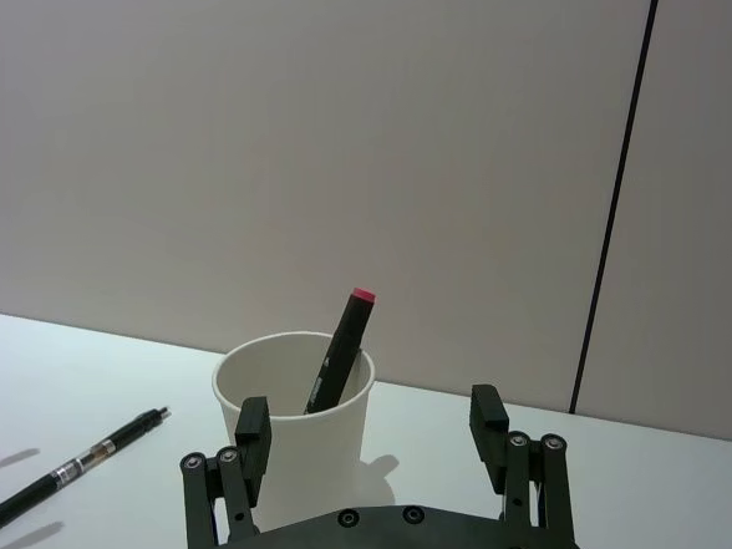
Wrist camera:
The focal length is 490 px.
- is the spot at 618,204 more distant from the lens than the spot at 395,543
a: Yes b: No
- a
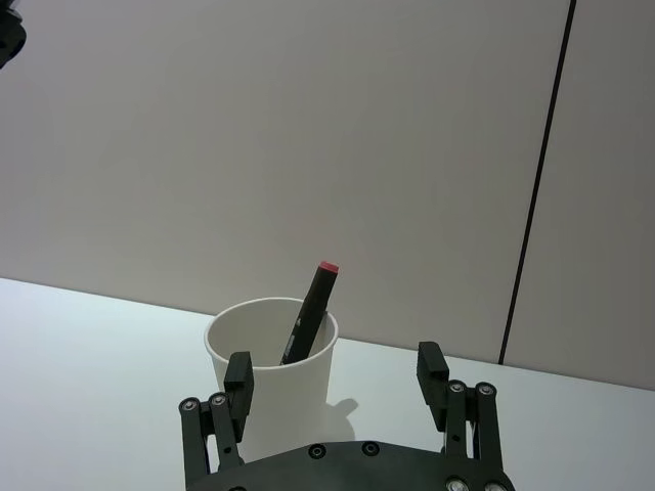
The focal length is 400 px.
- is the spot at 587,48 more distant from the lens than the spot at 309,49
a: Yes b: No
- b
